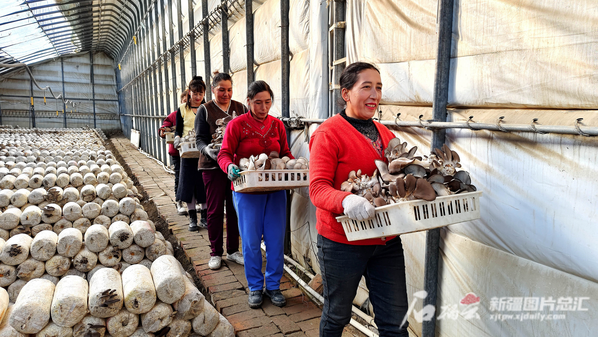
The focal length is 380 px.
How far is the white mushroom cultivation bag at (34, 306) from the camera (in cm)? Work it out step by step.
Edge pixels: (43, 279), (23, 332)
Real size ~ 34.1 cm
Apparent size = sqrt((43 - 23)**2 + (332 - 279)**2) = 57 px
Distance = focal length * real size / apparent size = 380 * 34.1 / 57 = 227.3 cm
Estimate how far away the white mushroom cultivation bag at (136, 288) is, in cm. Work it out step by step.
Edge pixels: (135, 264), (141, 313)
Real size ~ 32.1 cm
Apparent size = sqrt((141 - 135)**2 + (313 - 264)**2) = 49 px
Distance = focal length * real size / apparent size = 380 * 32.1 / 49 = 248.9 cm
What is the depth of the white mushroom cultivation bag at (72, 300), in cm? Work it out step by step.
Edge pixels: (70, 275), (70, 326)
Real size ~ 31.3 cm
Apparent size = 326 - 275 = 51 px
Distance = focal length * real size / apparent size = 380 * 31.3 / 51 = 233.2 cm
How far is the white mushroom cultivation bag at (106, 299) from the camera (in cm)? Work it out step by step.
Edge pixels: (105, 267), (105, 317)
Real size ~ 31.6 cm
Apparent size = 317 - 267 = 50 px
Distance = focal length * real size / apparent size = 380 * 31.6 / 50 = 240.2 cm
